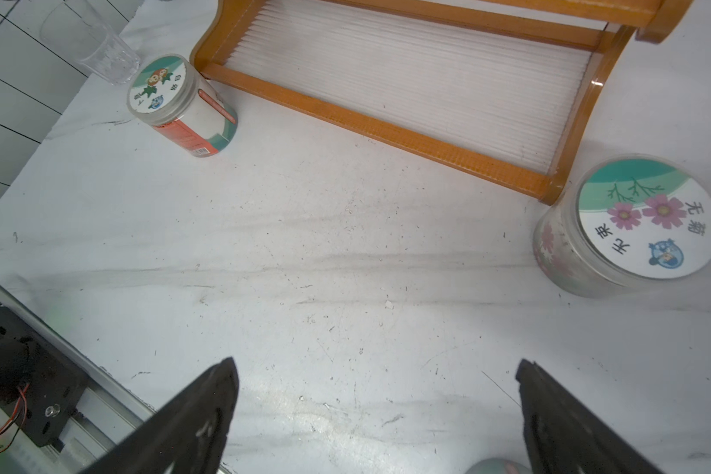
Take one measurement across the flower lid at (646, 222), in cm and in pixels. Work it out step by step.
Actual size ~ 7.5 cm
Edge pixels: (628, 271), (669, 164)
Size in the image = sqrt((669 - 628)**2 + (271 - 164)**2) = 115 px
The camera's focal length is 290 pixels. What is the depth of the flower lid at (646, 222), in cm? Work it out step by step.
Distance = focal length * actual size / size in the image = 290 * 7.5 / 115 = 18.9 cm
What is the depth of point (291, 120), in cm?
38.5
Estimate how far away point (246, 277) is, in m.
0.33
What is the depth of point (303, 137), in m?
0.37
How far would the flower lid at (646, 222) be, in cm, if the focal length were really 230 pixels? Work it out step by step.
Distance = focal length * actual size / size in the image = 230 * 7.5 / 115 = 15.0 cm
